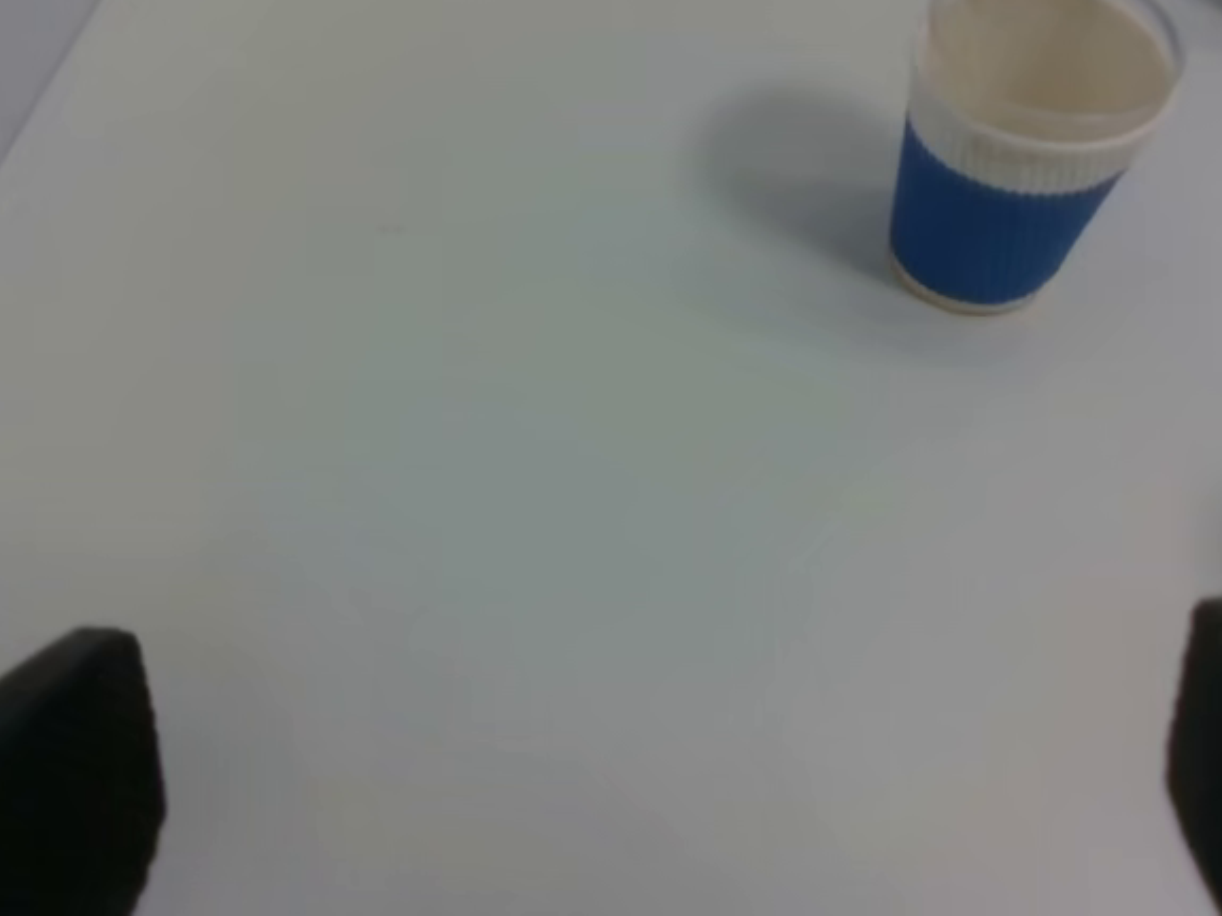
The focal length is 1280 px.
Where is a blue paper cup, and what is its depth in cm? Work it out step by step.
Pixel: (1025, 151)
Opposite edges: (908, 106), (1131, 161)
Span in pixels = √((1131 - 908)² + (161 - 106)²) = 230 px
Actual span ≈ 6.2 cm
Depth = focal length × actual span / span in pixels = 1280 × 6.2 / 230 = 34.5 cm
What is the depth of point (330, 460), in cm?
39.4
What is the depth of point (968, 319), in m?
0.425
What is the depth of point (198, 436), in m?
0.398
